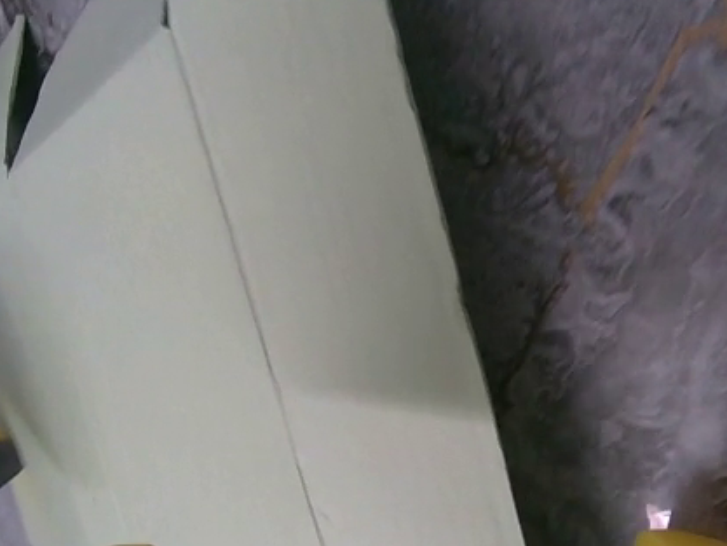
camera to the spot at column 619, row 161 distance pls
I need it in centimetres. 8.7 centimetres
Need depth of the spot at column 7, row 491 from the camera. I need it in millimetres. 354 millimetres
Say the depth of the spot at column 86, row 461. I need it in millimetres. 252 millimetres
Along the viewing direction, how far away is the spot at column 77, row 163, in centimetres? 19.7 centimetres
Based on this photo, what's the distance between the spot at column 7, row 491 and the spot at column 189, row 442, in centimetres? 22.5 centimetres
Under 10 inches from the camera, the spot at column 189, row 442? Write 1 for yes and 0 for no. 1
